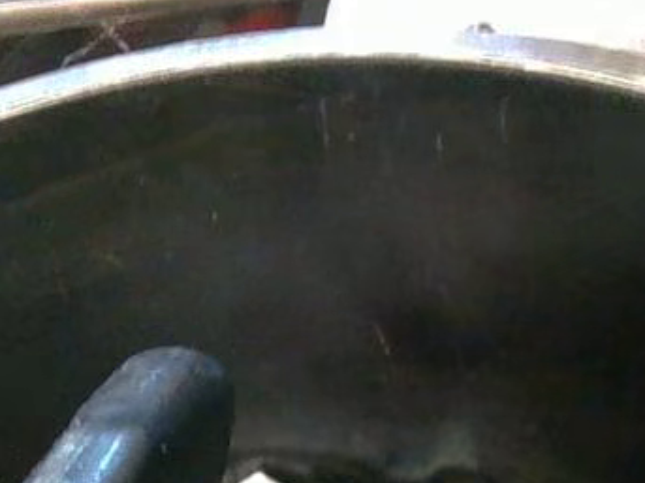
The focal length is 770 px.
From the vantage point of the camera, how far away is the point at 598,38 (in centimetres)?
13.3

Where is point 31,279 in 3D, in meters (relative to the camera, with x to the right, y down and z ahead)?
(-0.065, 0.009, 0.183)

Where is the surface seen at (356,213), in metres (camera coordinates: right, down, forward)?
(0.008, -0.006, 0.174)

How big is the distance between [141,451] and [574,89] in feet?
0.29

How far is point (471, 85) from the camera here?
5.27 inches

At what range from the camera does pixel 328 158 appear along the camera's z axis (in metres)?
0.16

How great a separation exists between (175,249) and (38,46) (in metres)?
0.21

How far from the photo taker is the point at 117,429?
0.07m

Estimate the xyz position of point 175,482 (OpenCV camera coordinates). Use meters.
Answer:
(-0.015, 0.024, 0.078)

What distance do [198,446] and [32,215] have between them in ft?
0.34

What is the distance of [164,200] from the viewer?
0.575ft

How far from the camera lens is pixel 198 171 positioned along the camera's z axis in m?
0.17

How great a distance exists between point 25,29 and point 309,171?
22.8 centimetres

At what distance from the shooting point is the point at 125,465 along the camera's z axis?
71 millimetres

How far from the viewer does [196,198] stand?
0.575 ft

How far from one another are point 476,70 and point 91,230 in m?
0.10

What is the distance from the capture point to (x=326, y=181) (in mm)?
168

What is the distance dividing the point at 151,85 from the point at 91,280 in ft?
0.19
